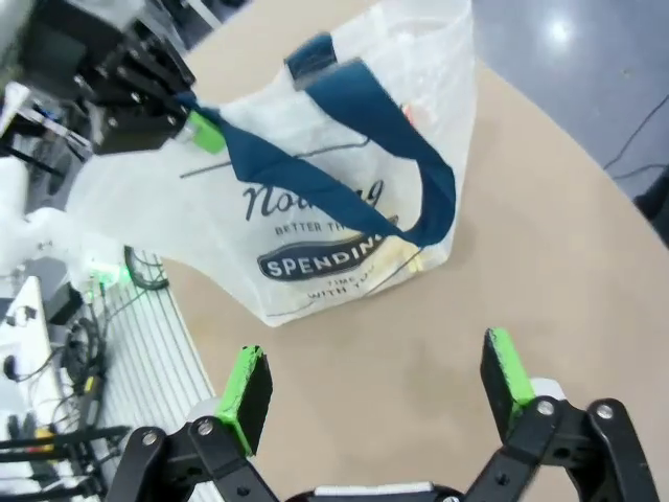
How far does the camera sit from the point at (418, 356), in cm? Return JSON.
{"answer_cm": 41}

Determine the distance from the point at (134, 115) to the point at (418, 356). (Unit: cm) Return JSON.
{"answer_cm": 36}

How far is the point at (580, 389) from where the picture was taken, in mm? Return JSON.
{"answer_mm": 347}

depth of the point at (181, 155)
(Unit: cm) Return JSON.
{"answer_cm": 26}

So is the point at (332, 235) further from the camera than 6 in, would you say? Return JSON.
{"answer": true}

